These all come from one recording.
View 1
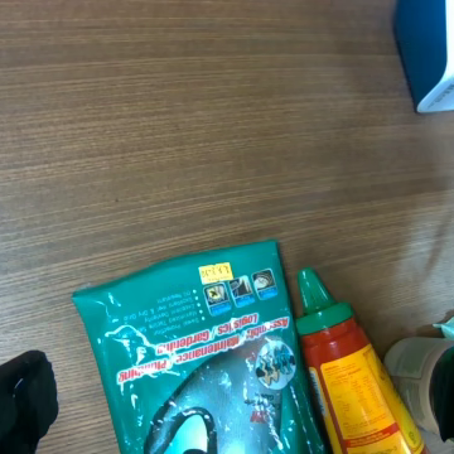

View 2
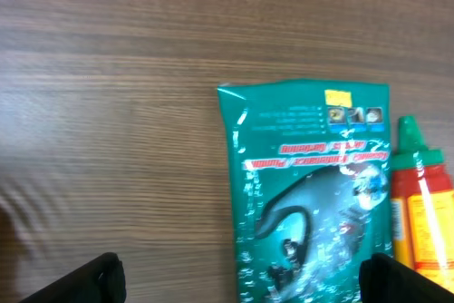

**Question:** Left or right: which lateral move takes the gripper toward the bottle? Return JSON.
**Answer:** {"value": "right"}

